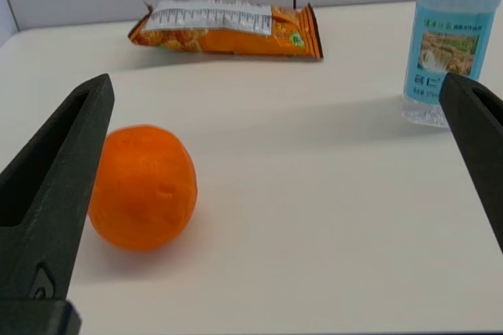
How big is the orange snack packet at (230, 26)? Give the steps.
Actual size ≈ 21.2 cm
Edges: (138, 21), (317, 32)
Size in the image = sqrt((317 - 138)^2 + (32 - 21)^2) = 179 px
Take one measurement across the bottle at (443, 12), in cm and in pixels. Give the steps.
Actual size ≈ 5.6 cm
Edges: (416, 7), (492, 23)
Size in the image = sqrt((492 - 416)^2 + (23 - 7)^2) = 78 px
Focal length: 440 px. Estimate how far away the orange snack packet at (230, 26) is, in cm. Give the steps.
Distance from the camera = focal length * actual size / size in the image = 440 * 21.2 / 179 = 52.1 cm
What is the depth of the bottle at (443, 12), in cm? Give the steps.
Distance from the camera = focal length * actual size / size in the image = 440 * 5.6 / 78 = 31.6 cm
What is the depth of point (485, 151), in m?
0.099
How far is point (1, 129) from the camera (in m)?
0.419
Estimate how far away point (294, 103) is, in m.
0.427
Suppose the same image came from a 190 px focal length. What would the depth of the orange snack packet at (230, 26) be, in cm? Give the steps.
Distance from the camera = focal length * actual size / size in the image = 190 * 21.2 / 179 = 22.5 cm
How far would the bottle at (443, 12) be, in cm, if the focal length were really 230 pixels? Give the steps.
Distance from the camera = focal length * actual size / size in the image = 230 * 5.6 / 78 = 16.5 cm
